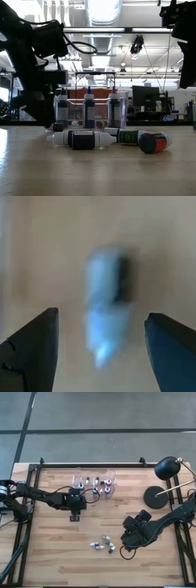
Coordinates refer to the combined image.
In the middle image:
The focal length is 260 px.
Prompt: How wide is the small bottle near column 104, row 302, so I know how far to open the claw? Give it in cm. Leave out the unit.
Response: 2.0

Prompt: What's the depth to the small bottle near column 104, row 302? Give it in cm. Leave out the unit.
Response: 11.7

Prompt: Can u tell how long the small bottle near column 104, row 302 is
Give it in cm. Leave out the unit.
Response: 5.4

